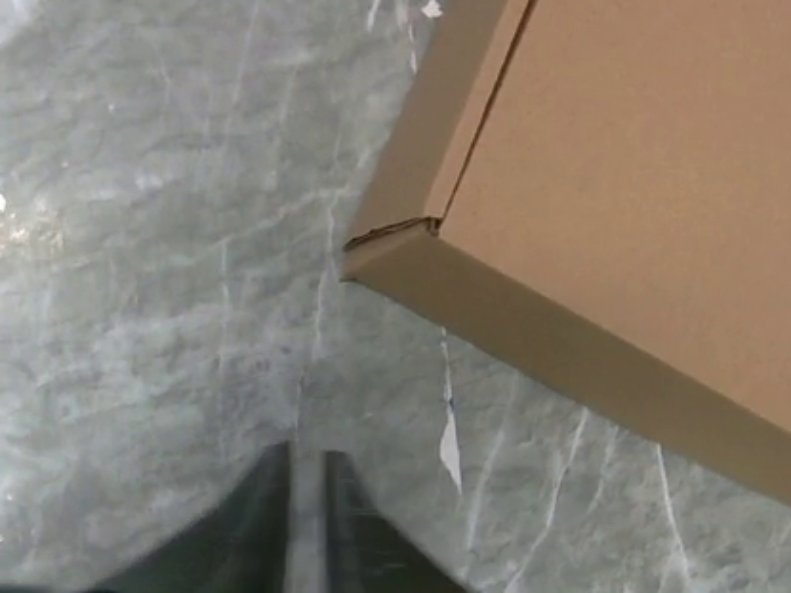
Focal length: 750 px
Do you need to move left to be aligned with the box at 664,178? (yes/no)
No
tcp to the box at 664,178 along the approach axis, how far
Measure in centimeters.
Around 8cm
